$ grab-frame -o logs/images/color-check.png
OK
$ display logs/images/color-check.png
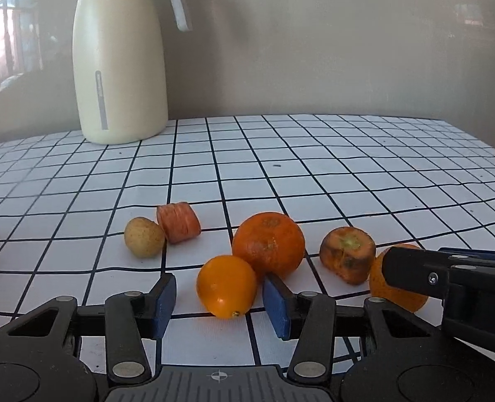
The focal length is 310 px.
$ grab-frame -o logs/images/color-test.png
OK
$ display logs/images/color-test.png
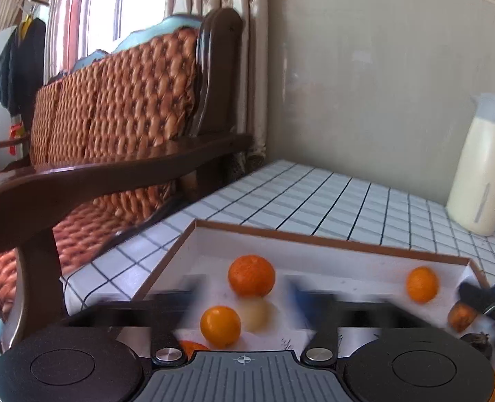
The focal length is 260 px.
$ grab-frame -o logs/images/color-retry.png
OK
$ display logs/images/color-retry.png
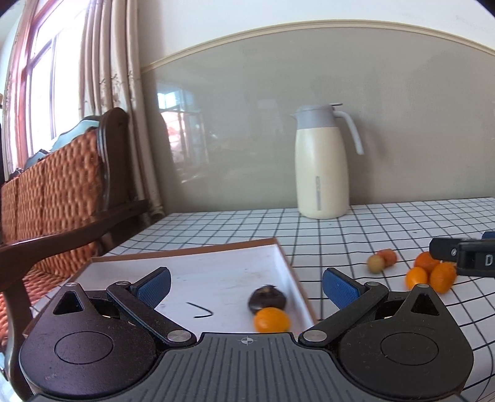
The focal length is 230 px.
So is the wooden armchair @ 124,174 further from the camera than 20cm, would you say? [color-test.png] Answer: Yes
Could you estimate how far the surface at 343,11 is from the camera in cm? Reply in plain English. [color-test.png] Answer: The distance from the camera to the surface at 343,11 is 47cm.
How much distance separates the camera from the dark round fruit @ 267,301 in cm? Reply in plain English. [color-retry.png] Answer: Measured from the camera, the dark round fruit @ 267,301 is 25cm away.
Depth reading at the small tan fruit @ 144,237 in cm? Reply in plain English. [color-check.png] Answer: The small tan fruit @ 144,237 is at a depth of 19cm.
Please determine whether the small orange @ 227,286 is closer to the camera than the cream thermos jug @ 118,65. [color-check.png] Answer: Yes
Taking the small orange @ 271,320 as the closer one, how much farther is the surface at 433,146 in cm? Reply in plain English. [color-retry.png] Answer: The front-to-back separation from the small orange @ 271,320 back to the surface at 433,146 is 30cm.
